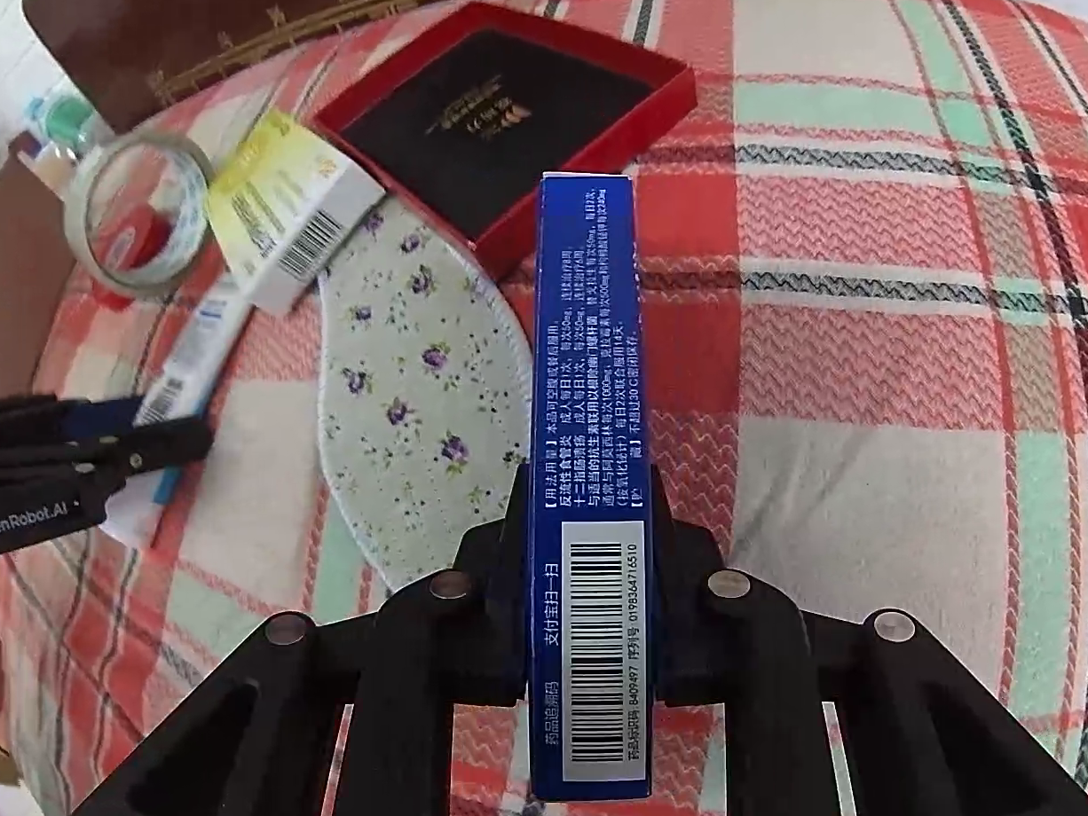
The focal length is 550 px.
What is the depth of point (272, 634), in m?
0.061
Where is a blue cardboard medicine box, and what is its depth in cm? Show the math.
Position in the image: (587, 443)
Endpoints: (529, 486), (652, 486)
Size in pixels = 652 - 529 = 123 px
True size ~ 1.9 cm
Distance from the camera = focal length * true size / size in pixels = 550 * 1.9 / 123 = 8.5 cm
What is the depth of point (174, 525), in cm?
16.0
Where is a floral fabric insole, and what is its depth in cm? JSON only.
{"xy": [413, 372], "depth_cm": 16.4}
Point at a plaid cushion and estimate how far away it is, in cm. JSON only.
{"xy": [946, 355], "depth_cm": 12.6}
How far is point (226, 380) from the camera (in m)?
0.188
